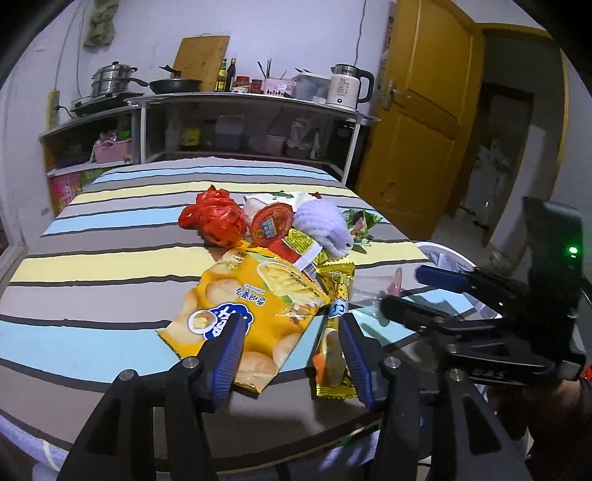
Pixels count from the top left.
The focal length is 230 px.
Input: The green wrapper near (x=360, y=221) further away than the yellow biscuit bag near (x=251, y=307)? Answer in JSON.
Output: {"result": true}
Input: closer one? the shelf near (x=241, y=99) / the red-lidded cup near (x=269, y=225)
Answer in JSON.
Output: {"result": "red-lidded cup"}
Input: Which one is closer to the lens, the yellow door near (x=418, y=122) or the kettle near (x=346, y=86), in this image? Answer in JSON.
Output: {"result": "kettle"}
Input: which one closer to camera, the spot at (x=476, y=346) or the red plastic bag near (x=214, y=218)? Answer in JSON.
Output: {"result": "spot at (x=476, y=346)"}
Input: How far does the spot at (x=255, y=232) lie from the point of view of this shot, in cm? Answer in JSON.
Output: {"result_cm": 20.0}
